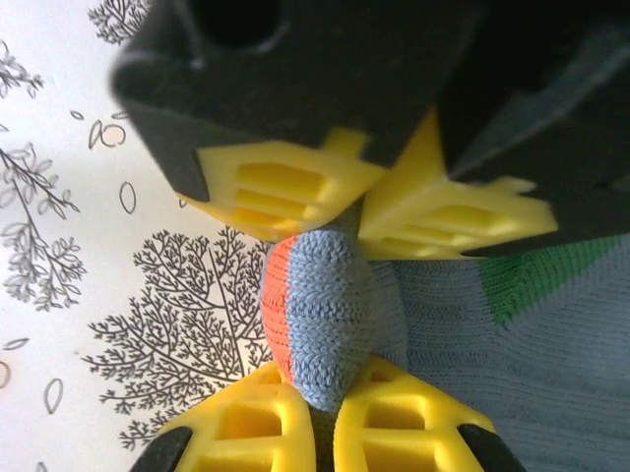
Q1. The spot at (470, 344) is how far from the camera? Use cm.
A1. 11.2 cm

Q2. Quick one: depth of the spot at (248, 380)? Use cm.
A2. 8.0 cm

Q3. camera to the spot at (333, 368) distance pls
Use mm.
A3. 70 mm

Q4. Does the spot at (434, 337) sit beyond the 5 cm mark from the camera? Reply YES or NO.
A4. YES

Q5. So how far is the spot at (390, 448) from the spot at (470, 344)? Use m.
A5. 0.063 m

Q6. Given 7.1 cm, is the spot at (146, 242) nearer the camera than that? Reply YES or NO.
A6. NO

